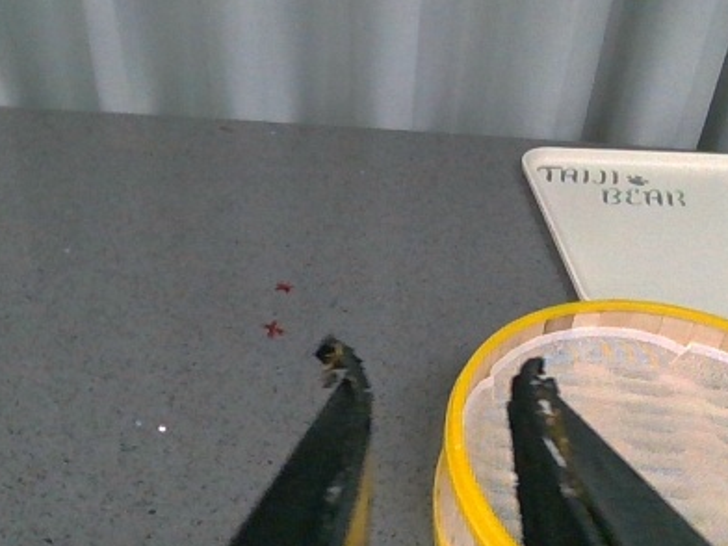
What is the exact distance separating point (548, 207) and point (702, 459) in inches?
11.83

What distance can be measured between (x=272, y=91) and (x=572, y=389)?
46.7 centimetres

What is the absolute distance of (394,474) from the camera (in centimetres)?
39.3

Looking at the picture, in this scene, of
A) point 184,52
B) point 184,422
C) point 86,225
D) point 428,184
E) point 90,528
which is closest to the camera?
point 90,528

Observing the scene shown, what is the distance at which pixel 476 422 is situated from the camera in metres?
0.372

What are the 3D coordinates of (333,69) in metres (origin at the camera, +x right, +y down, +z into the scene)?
(-0.031, -0.207, 0.746)

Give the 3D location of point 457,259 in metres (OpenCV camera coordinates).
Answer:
(0.072, -0.011, 0.572)

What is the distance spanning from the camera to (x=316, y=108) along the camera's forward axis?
77.0 centimetres

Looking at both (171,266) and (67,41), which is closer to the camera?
(171,266)

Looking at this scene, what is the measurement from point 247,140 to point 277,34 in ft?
0.359

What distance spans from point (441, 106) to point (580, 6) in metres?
0.166

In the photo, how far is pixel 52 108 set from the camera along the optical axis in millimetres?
796

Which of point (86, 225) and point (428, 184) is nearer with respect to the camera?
point (86, 225)

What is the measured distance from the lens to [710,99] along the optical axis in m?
0.757

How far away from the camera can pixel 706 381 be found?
42.4 centimetres

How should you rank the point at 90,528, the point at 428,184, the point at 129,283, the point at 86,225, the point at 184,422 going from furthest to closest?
the point at 428,184 > the point at 86,225 > the point at 129,283 > the point at 184,422 > the point at 90,528

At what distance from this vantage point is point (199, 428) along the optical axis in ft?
1.353

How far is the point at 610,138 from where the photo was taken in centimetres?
77.9

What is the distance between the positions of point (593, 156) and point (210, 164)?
0.376 m

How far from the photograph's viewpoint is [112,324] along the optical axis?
486 mm

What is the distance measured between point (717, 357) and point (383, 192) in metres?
0.326

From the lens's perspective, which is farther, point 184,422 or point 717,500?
point 184,422

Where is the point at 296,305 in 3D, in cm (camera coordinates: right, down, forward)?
(-4.7, 2.2, 51.3)
